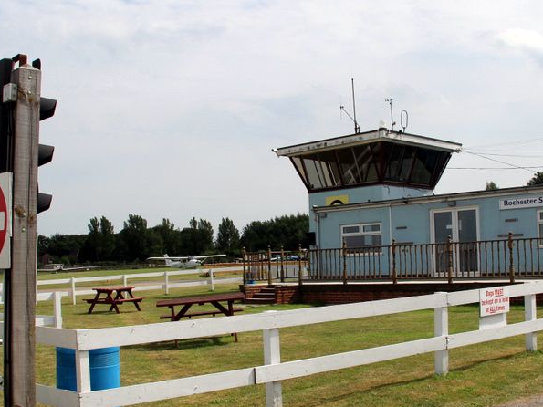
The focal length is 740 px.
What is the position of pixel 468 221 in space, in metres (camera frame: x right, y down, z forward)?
(6.06, 0.54, 22.40)

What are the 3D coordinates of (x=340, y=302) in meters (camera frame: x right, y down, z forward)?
(2.05, 2.93, 21.68)

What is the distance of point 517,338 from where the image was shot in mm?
11857

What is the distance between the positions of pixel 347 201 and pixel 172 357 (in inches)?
650

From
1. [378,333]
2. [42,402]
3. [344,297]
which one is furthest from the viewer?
[344,297]

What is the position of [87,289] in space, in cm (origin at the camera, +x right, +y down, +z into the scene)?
(-864, 408, 3538)

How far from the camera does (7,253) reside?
17.7 ft

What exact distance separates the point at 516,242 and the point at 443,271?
8.00ft

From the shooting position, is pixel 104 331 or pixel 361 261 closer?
pixel 104 331

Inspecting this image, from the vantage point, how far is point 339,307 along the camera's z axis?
8039 mm

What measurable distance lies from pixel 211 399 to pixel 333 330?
7.01 metres

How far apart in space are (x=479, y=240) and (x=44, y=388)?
16949 millimetres

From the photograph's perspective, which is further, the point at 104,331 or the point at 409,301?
the point at 409,301

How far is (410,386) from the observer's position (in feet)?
27.1

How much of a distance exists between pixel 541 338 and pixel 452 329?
1.90m

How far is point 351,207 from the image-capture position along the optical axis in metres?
25.2

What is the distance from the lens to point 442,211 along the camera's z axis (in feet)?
75.2

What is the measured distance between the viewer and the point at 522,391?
7941 millimetres

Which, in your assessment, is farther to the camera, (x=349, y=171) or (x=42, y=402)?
(x=349, y=171)

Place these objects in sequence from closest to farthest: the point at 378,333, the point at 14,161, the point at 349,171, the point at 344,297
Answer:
the point at 14,161 → the point at 378,333 → the point at 344,297 → the point at 349,171

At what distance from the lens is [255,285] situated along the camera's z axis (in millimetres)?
24593

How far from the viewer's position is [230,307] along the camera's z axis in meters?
14.8

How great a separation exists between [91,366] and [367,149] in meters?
21.2
